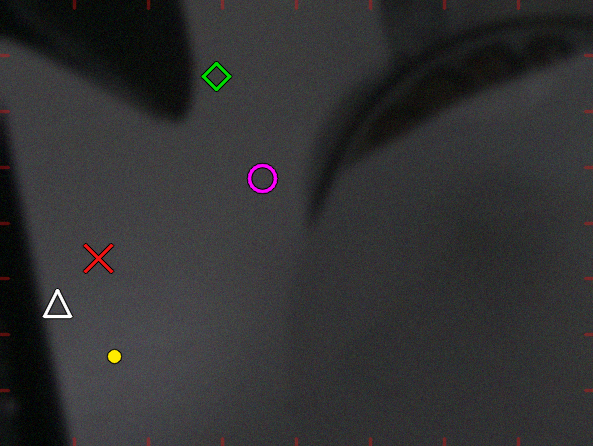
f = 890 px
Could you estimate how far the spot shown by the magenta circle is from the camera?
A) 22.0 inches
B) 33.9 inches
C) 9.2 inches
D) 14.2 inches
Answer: D)
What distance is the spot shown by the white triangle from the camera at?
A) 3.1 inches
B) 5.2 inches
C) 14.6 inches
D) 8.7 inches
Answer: C)
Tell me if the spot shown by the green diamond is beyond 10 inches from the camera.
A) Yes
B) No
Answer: A)
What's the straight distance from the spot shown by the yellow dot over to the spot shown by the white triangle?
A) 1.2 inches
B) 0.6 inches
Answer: A)
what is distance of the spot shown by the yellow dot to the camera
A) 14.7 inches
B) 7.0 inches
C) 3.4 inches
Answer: A)
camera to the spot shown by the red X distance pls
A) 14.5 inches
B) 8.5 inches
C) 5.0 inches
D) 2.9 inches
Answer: A)
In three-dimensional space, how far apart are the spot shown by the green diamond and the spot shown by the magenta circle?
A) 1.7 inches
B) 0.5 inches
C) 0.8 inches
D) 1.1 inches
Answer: A)
